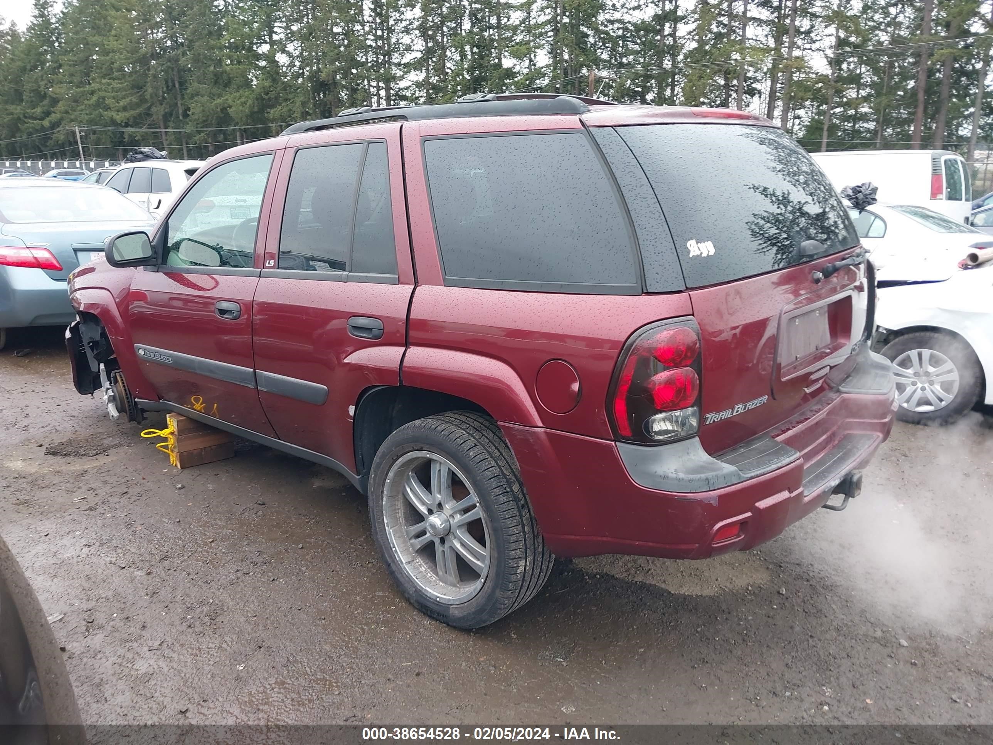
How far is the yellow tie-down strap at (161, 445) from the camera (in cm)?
442.6
